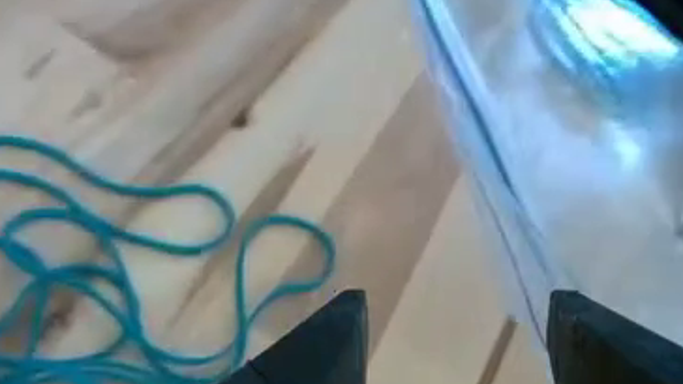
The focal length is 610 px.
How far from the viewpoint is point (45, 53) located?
23.2cm

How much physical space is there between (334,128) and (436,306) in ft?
0.298

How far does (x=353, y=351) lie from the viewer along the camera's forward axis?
8.6cm

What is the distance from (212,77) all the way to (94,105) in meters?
0.051

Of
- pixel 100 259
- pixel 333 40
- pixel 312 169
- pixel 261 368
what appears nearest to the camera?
pixel 261 368

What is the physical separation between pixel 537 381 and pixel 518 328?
0.077ft

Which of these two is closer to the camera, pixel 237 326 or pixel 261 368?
pixel 261 368

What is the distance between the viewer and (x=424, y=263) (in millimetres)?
256

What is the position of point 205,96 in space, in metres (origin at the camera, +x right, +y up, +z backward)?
(-0.054, 0.039, -0.253)

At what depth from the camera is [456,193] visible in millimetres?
287

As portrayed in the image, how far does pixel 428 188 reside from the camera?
28.1cm

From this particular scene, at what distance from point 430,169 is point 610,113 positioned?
0.441ft

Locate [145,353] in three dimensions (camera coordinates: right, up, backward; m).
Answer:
(-0.060, -0.050, -0.190)

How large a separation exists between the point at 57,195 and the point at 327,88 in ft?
0.420

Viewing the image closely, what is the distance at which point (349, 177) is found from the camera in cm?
26.4

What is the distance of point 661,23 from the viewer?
45.2 cm

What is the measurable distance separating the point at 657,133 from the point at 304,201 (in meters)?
0.136

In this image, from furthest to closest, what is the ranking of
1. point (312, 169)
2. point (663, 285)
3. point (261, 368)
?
point (312, 169) > point (663, 285) > point (261, 368)

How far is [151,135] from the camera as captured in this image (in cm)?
23.2

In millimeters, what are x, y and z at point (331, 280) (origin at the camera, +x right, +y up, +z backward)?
(-3, -34, -233)

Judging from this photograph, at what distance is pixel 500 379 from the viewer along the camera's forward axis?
0.241 meters

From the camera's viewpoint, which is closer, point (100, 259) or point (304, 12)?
point (100, 259)

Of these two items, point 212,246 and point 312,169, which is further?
point 312,169
